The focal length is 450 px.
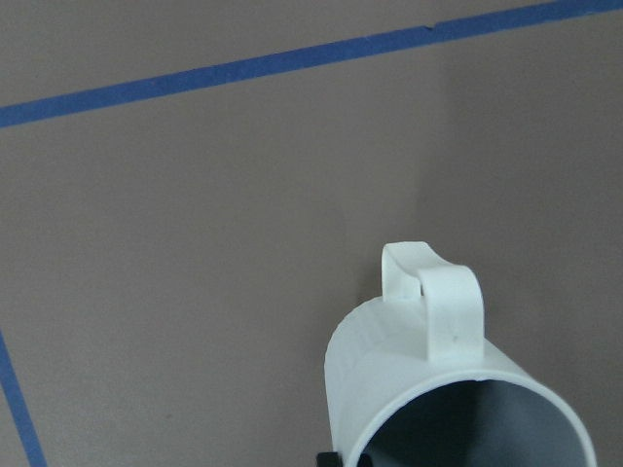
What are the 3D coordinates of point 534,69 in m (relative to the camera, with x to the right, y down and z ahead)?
(0.118, -0.088, 0.239)

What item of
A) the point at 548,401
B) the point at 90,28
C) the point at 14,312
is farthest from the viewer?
the point at 14,312

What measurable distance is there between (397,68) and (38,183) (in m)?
0.199

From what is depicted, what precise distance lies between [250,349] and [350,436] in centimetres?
11.9

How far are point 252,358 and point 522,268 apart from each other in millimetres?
163

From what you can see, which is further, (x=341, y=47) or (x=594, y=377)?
(x=594, y=377)

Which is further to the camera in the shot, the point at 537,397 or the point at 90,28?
the point at 90,28

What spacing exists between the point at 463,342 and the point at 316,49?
16.2cm

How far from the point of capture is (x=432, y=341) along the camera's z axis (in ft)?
0.507

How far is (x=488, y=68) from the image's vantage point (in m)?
0.238

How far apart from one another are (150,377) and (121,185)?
11.1 centimetres

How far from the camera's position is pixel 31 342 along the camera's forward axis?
0.255 meters

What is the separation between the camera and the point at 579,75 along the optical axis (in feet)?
0.787

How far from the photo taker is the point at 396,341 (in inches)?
6.72

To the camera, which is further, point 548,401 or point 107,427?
point 107,427

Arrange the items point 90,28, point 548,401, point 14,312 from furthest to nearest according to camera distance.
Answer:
point 14,312 > point 90,28 > point 548,401

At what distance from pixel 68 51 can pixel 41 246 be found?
4.09 inches

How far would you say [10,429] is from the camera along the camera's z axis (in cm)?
26.4

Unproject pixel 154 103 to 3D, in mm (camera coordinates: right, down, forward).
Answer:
(-82, -69, 235)

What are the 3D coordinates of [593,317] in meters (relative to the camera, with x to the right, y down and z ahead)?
(0.164, 0.048, 0.264)

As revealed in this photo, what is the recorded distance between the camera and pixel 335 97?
0.238 meters

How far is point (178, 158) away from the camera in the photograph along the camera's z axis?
0.240 m

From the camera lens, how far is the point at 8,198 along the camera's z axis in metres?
0.241
